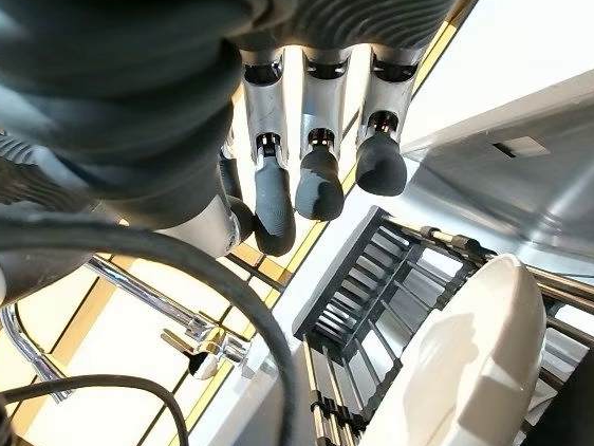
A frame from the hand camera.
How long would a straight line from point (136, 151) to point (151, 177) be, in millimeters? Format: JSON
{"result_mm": 8}

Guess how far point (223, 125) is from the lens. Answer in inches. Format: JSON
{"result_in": 3.3}

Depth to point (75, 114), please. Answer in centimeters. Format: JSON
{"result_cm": 6.2}

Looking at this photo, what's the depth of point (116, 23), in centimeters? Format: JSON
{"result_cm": 5.0}

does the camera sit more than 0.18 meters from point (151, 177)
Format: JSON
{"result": false}

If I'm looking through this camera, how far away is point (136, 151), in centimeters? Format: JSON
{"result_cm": 7.3}

